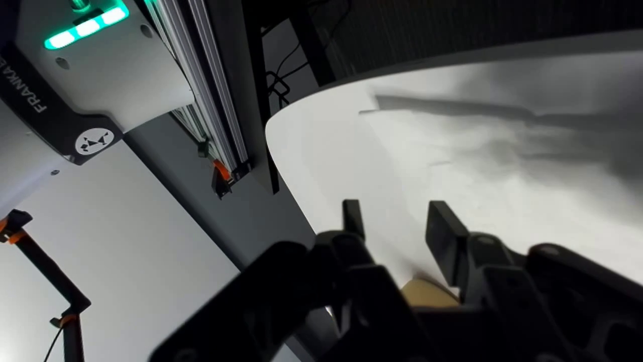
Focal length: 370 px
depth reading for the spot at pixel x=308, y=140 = 33.7 cm
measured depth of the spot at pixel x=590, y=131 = 12.8 cm
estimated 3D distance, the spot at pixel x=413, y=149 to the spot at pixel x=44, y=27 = 33.0 cm
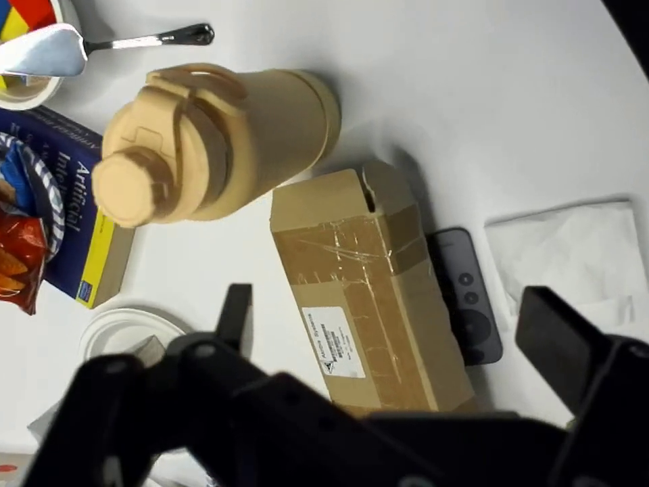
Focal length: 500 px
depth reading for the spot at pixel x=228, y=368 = 10.7 cm
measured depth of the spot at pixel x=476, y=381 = 51.5 cm
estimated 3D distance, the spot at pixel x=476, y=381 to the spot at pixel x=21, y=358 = 65.2 cm
